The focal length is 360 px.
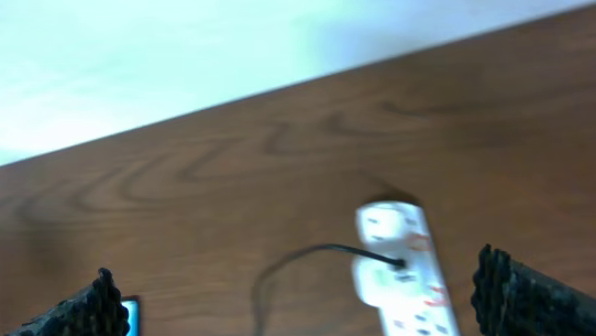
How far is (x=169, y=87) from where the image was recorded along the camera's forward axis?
19.64 inches

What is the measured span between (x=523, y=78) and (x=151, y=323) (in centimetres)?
56.5

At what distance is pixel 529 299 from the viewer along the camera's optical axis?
7.4cm

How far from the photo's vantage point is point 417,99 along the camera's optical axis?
1.559 ft

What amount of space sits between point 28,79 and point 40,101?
0.048 meters

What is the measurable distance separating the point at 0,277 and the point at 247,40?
53.4 cm

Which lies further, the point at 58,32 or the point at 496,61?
the point at 496,61

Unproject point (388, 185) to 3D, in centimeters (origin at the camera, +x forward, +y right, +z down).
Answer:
(44.4, 11.1, 2.2)

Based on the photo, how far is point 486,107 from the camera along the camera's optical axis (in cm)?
44.8

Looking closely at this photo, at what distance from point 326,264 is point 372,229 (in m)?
0.074

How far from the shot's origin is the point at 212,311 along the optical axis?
0.441 meters

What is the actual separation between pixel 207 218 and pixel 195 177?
0.221 feet

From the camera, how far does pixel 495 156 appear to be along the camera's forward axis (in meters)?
0.425

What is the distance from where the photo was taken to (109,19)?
0.381m

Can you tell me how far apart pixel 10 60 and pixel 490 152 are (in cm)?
58.5

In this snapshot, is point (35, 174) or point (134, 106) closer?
point (134, 106)

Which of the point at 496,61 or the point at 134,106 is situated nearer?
the point at 496,61

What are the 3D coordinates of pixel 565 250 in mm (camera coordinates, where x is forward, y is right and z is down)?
(378, 278, 86)

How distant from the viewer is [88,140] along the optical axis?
596 millimetres

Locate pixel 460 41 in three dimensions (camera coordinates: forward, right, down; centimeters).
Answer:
(49.0, 22.1, -17.2)

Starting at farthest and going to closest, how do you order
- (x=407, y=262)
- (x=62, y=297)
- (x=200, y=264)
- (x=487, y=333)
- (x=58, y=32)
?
(x=62, y=297)
(x=200, y=264)
(x=58, y=32)
(x=407, y=262)
(x=487, y=333)

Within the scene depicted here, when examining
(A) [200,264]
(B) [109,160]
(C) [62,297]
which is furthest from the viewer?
(B) [109,160]

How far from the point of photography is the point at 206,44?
437 millimetres
